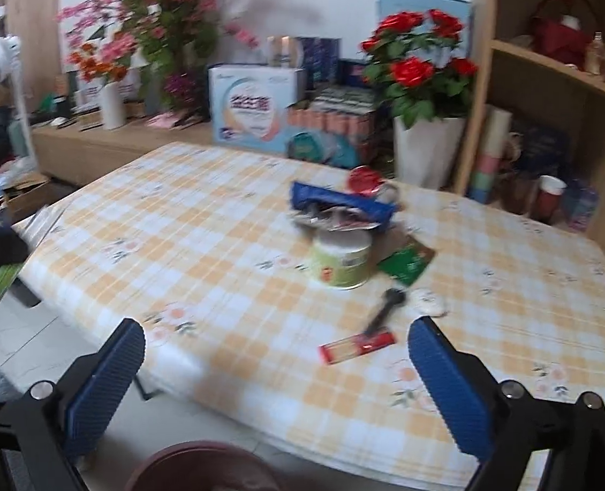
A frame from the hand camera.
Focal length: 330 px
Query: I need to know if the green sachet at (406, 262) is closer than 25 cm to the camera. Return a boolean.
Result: False
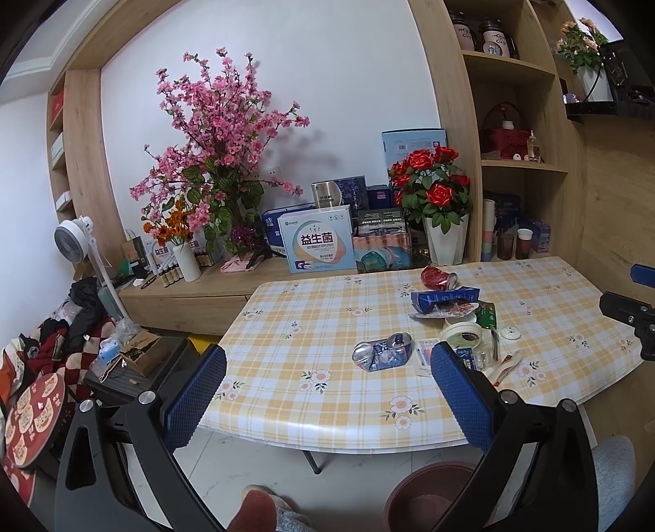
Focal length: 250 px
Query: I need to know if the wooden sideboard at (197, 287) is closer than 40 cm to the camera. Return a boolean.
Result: False
